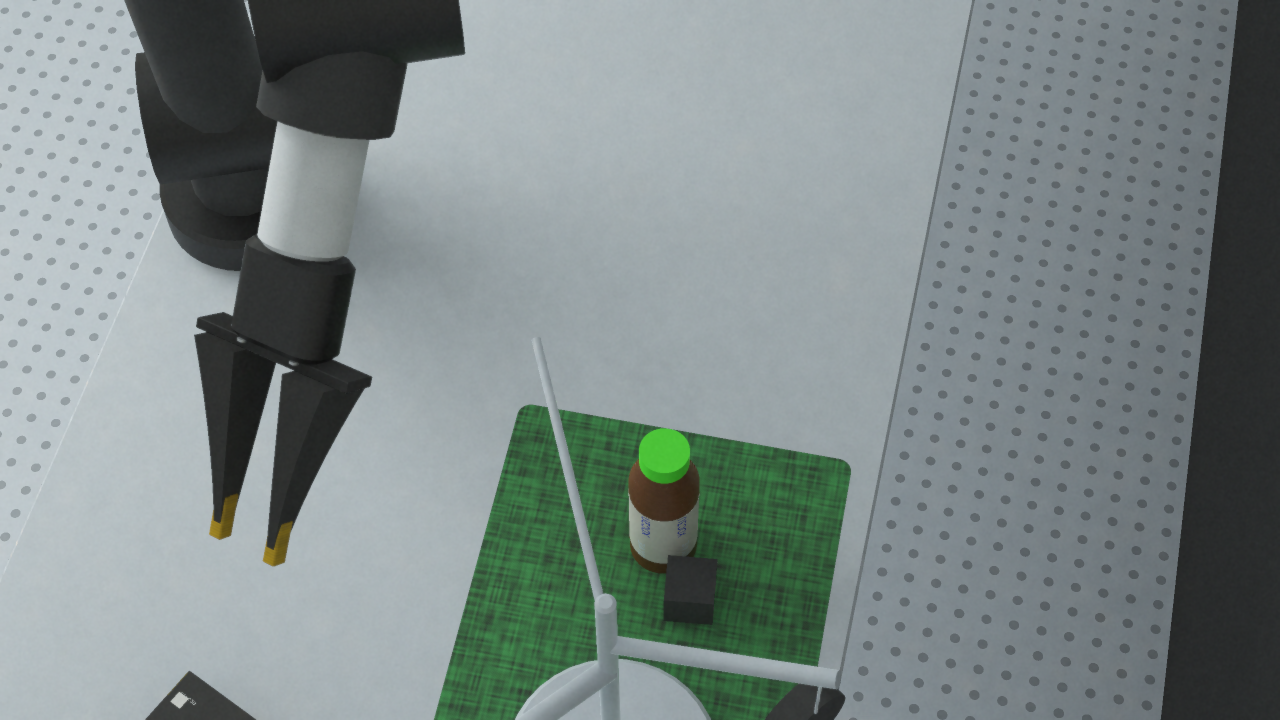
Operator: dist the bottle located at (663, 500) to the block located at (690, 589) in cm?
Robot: approx. 7 cm
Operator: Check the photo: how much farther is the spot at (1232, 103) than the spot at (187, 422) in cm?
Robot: approx. 86 cm
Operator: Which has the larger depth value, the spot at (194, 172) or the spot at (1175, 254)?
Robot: the spot at (1175, 254)
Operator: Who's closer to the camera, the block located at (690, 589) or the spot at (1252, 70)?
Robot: the block located at (690, 589)
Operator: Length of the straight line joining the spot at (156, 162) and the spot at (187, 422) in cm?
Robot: approx. 17 cm
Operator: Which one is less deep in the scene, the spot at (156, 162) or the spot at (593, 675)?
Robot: the spot at (593, 675)
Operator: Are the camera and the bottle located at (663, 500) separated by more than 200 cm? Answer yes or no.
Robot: no
